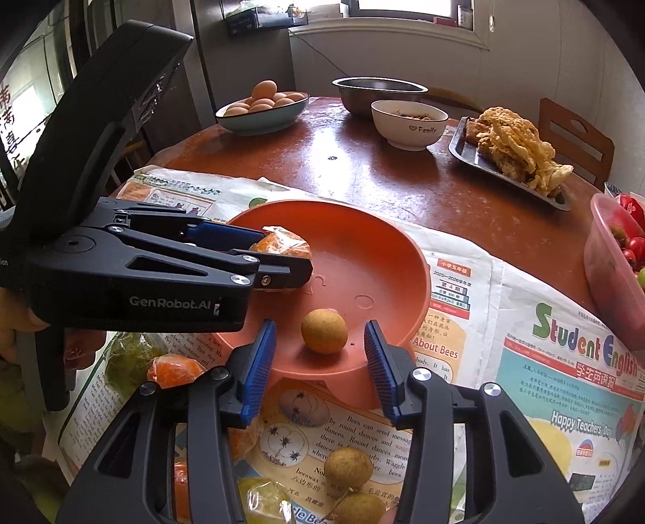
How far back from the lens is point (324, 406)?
12.4 cm

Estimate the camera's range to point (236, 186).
25.9 cm

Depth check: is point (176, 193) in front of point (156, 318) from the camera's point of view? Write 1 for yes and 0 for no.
0

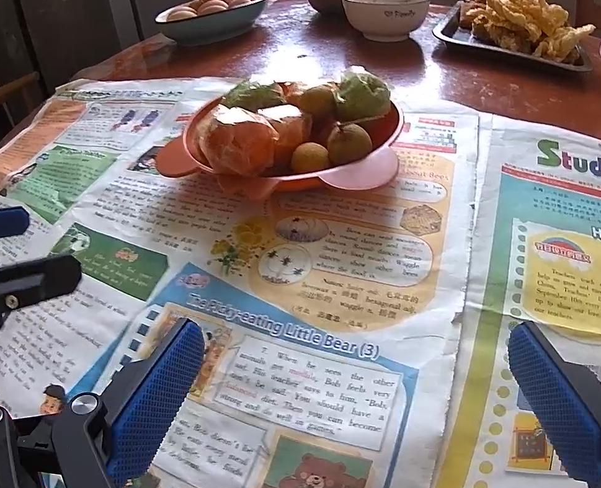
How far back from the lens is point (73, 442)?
5.9 cm

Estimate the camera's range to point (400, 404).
14.1 cm

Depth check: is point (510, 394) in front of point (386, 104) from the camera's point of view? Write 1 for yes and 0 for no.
1

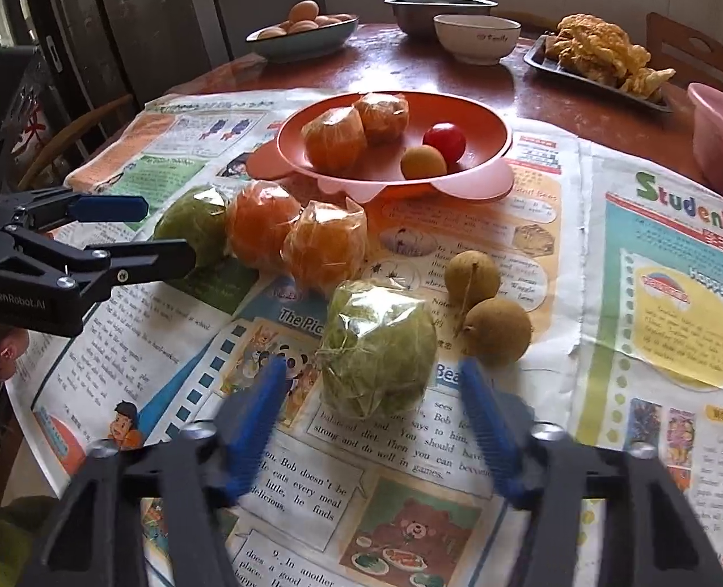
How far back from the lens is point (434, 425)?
12.1 cm

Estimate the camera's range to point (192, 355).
15.1 cm

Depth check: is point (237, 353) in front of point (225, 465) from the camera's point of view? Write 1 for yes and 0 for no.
0

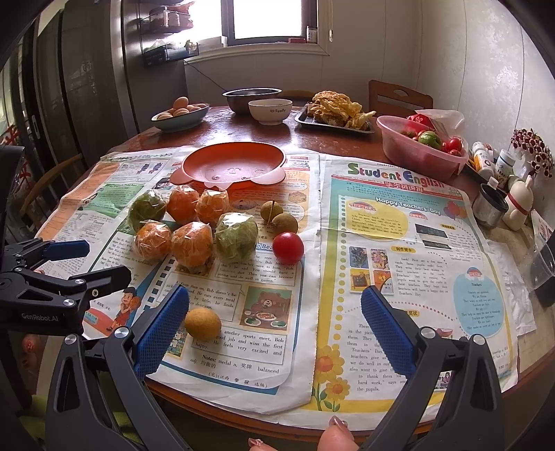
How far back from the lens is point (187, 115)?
47.7 cm

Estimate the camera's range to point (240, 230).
17.6 cm

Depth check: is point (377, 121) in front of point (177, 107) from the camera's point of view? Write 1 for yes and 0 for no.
1

